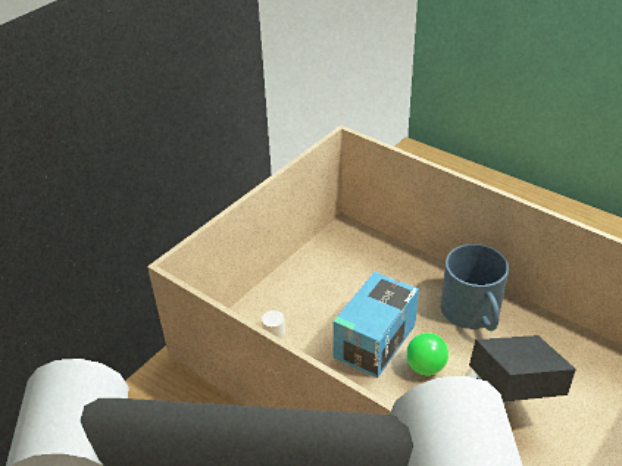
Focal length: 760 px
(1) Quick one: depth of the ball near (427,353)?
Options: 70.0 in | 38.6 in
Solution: 38.6 in
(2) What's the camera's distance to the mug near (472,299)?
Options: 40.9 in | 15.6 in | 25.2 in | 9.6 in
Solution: 40.9 in
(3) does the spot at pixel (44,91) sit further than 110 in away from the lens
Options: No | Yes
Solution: No
